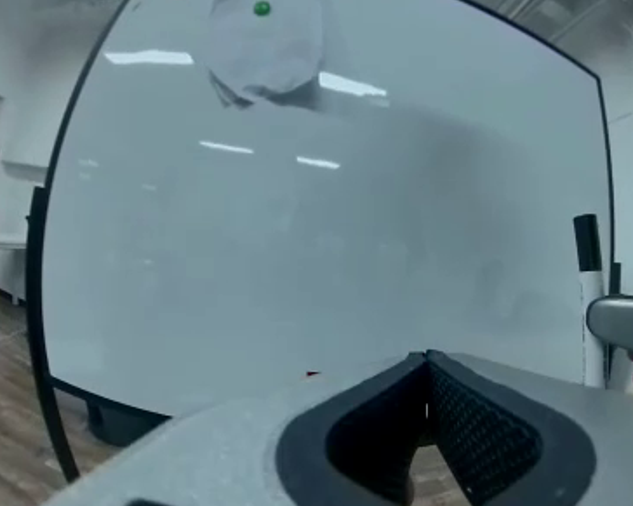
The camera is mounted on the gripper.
<question>Which is at less depth: the point at x=463, y=160 or the point at x=614, y=58?</question>
<answer>The point at x=463, y=160</answer>
<question>Please report the distance between the lens and the point at x=209, y=176.</question>
<answer>392 millimetres</answer>
<question>How far from the camera would you say the point at x=298, y=296 is?</question>
<answer>396 millimetres</answer>
<question>Tell me the distance from the camera to the point at x=390, y=240.</question>
<answer>390 millimetres</answer>
<question>camera to the point at x=305, y=162 distance pls</question>
<answer>388 millimetres</answer>
<question>Need depth of the point at x=331, y=202 from the camera.</question>
<answer>390 millimetres</answer>
<question>Let me check the distance from the point at x=331, y=202 to the point at x=209, y=176.</question>
<answer>183 millimetres</answer>
